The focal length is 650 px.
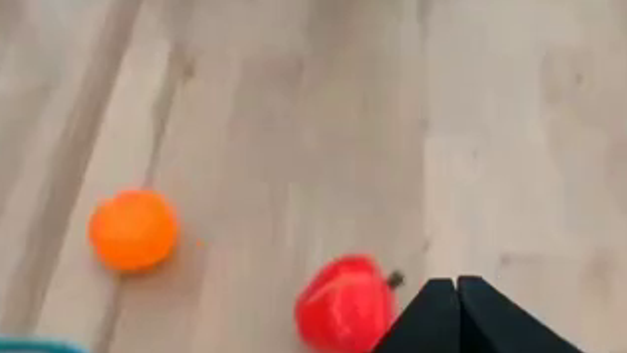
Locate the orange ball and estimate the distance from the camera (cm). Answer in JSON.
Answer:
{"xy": [133, 231], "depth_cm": 39.5}

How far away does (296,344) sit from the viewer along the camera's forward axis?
0.38 metres

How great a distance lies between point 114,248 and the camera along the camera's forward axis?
0.40 metres

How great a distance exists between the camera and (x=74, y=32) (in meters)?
0.54

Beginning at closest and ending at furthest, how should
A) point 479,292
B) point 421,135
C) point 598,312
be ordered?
point 479,292, point 598,312, point 421,135

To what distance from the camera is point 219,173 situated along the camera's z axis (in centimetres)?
45.4

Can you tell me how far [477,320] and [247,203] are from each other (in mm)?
361

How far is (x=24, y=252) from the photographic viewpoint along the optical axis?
426mm

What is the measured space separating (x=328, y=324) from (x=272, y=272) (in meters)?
0.07

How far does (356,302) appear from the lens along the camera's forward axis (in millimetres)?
342

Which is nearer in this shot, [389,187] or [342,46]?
[389,187]

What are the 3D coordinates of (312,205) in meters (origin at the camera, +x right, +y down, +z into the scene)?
(0.001, 0.020, 0.435)

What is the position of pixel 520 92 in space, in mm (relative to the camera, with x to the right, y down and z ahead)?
(161, -65, 483)

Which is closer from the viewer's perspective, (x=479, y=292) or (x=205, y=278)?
(x=479, y=292)

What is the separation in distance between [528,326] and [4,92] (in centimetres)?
50.3

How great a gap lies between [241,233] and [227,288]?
0.04 metres

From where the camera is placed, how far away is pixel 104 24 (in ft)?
1.79

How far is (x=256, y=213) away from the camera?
0.43m
